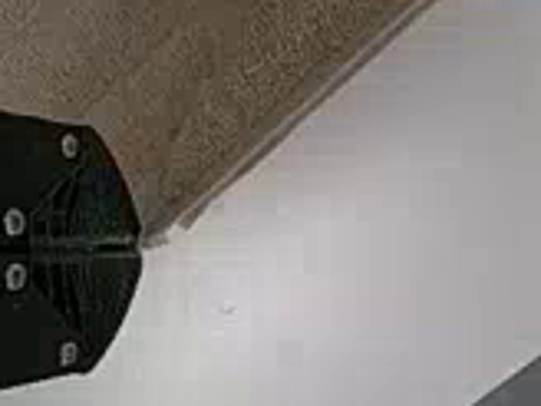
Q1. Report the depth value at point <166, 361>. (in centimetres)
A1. 34.5 centimetres.

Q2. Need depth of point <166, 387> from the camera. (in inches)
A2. 13.9 inches.

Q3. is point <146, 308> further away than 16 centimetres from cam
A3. Yes.

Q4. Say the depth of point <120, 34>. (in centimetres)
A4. 26.7 centimetres.

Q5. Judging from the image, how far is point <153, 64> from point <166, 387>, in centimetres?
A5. 16.1 centimetres.

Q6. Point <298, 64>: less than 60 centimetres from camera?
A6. Yes.

